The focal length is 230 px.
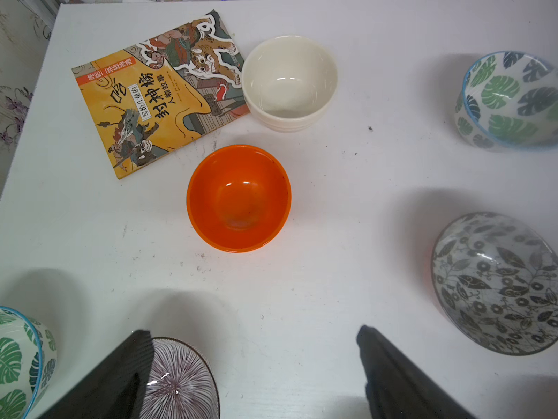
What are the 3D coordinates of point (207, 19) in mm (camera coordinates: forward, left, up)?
(351, 111, 276)

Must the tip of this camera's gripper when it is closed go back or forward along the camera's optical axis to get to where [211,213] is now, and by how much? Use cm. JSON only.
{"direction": "forward", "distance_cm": 15.5}

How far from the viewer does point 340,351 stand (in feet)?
0.87

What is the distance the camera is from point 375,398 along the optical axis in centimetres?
8.9

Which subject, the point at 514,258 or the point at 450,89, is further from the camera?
the point at 450,89

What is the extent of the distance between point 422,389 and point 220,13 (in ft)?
1.59

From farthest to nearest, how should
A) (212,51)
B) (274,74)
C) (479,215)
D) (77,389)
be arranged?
(212,51) > (274,74) > (479,215) > (77,389)

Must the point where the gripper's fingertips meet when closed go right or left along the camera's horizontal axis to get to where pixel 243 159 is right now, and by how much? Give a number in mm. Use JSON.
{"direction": "left", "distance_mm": 31}

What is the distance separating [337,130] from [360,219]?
119 millimetres

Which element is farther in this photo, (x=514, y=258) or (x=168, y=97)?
(x=168, y=97)

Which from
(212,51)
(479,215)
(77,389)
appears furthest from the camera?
(212,51)

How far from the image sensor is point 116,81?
317mm

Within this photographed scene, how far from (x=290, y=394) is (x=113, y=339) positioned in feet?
0.68

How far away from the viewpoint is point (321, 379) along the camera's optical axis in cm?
25.9

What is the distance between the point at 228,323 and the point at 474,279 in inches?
10.89

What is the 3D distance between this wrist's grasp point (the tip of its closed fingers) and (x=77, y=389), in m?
0.06

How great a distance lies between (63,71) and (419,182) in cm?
54.9

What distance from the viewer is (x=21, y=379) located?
233 millimetres

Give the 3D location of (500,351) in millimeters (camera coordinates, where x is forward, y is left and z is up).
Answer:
(221, -187, -113)

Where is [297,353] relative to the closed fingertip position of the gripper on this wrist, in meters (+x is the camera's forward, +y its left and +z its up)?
(0.168, -0.028, -0.098)

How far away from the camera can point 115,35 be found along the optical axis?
360 millimetres

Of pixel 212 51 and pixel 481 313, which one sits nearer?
pixel 481 313

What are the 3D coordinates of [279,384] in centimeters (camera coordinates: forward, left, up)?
(25.5, 0.0, -17.5)

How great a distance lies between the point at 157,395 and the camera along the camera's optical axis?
9.18 inches

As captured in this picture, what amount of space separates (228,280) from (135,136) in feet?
0.74

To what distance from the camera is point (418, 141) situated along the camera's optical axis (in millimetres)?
330

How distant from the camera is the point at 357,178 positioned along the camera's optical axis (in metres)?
0.31
